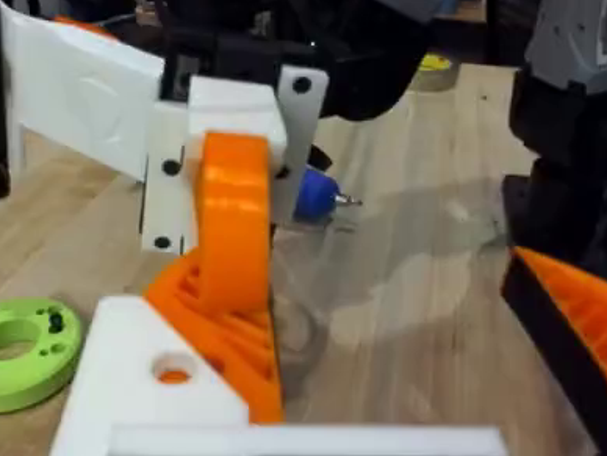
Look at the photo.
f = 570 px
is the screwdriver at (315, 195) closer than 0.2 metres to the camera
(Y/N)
N
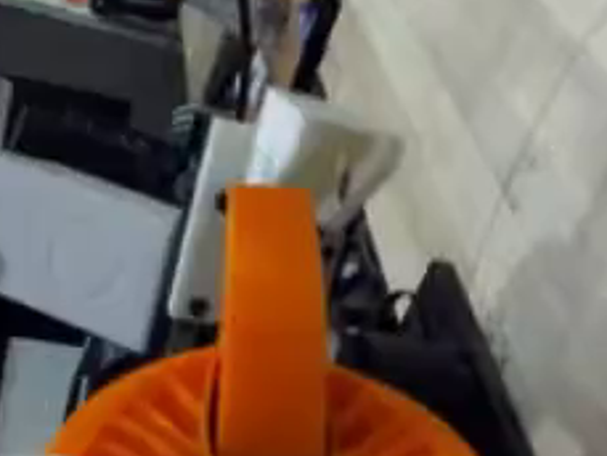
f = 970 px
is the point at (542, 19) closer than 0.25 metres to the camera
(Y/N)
N
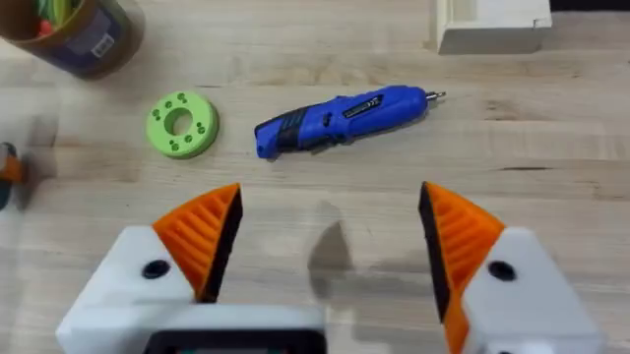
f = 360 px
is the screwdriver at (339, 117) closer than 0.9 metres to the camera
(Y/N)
Y
